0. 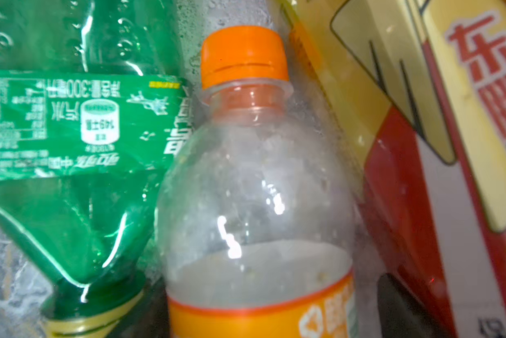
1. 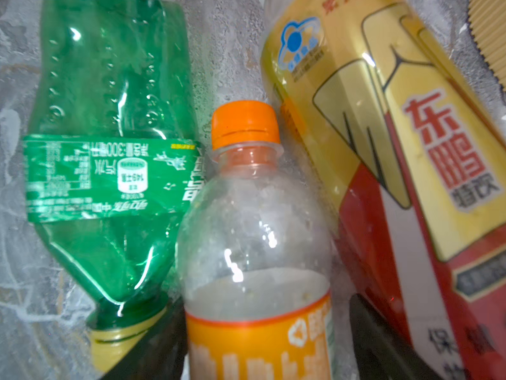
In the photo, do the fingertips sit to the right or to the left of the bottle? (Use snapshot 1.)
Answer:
right
